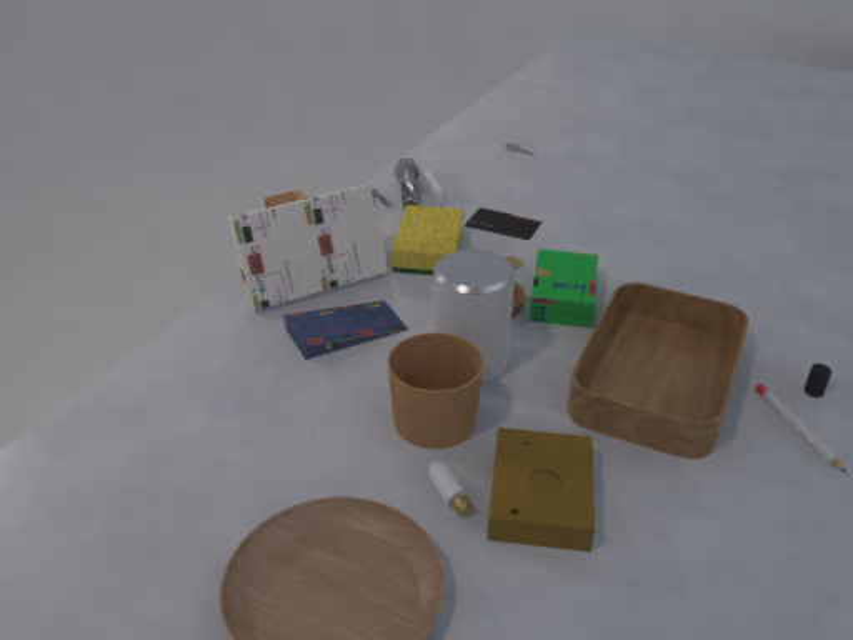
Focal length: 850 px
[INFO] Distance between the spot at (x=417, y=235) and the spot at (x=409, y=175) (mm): 170 millimetres
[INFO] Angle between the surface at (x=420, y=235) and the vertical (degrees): 90 deg
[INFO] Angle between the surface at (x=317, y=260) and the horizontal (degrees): 67 deg
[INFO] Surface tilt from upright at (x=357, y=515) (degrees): 51 deg
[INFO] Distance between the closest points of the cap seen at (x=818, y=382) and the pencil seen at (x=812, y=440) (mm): 36 millimetres
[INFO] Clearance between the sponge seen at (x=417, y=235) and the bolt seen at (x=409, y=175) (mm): 24 millimetres
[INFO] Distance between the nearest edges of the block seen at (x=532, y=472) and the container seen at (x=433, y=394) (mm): 26 millimetres
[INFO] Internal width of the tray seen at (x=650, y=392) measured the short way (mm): 128 millimetres
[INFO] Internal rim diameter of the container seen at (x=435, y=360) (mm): 79 millimetres
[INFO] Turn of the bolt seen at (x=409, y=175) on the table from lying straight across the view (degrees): 87 deg
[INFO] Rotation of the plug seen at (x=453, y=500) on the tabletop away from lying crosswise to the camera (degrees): 64 deg
